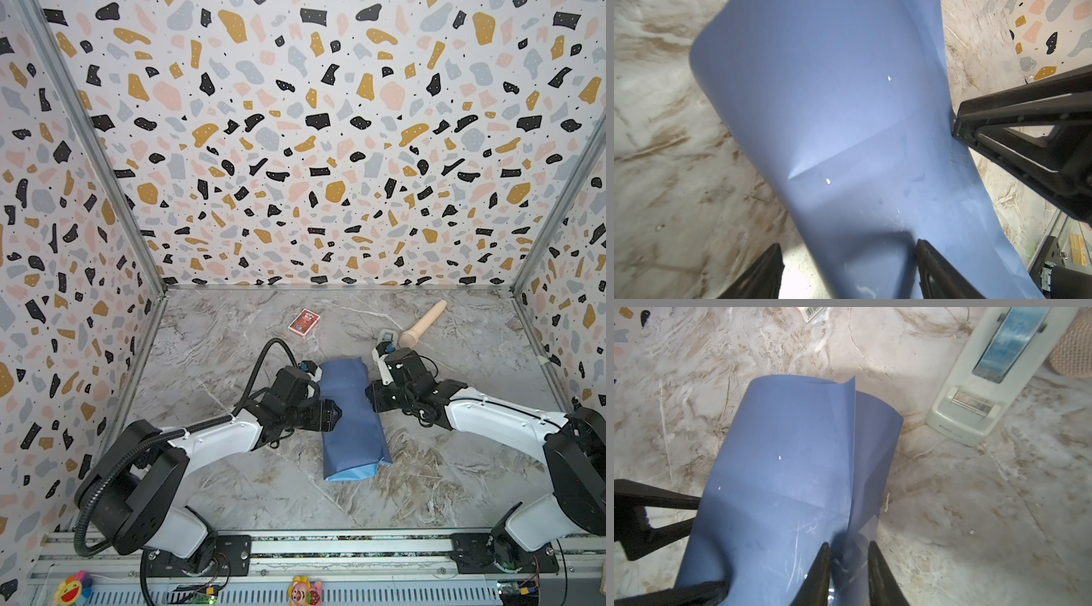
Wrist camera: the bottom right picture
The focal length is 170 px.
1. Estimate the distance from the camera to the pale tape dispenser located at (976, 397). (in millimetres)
126mm.
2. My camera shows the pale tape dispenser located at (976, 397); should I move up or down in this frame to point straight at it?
Up.
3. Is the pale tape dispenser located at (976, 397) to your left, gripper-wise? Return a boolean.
False
